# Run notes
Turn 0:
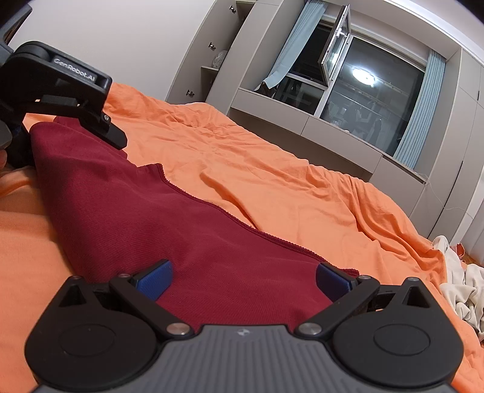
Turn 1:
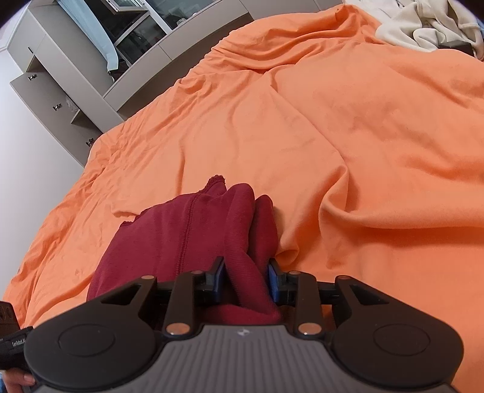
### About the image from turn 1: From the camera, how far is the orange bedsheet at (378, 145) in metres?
~0.19 metres

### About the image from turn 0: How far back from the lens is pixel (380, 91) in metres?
~2.09 metres

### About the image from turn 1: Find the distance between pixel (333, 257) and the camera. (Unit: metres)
~0.16 metres

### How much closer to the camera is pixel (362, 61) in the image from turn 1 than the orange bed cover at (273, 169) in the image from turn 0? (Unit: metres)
0.64 metres

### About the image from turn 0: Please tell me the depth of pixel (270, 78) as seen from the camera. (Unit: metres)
~1.94 metres

